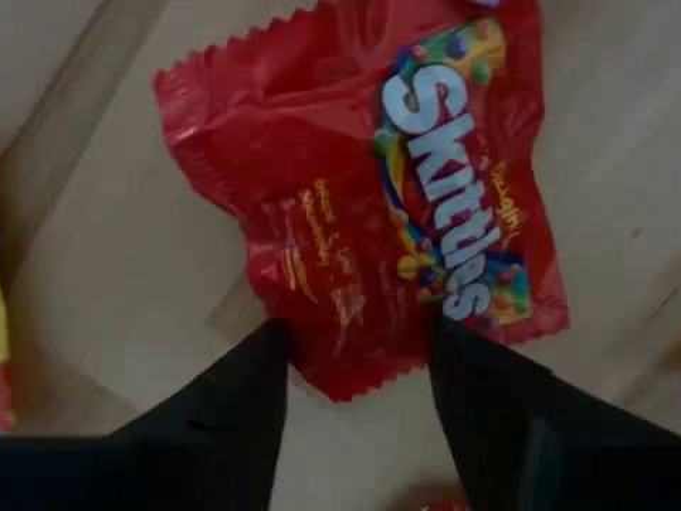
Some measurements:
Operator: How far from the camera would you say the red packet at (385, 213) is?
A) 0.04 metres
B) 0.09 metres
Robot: B
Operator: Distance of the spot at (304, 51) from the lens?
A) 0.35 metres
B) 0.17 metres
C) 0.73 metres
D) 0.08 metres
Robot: D
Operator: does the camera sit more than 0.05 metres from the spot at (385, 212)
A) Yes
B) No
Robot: A
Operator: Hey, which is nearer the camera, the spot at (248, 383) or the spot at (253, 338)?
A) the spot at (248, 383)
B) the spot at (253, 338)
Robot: A
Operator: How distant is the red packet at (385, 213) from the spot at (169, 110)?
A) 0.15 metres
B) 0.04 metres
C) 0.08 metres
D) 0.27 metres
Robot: B
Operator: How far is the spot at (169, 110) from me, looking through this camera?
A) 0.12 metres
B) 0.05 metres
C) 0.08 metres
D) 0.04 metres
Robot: C
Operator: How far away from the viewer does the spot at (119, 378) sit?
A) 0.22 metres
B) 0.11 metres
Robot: B
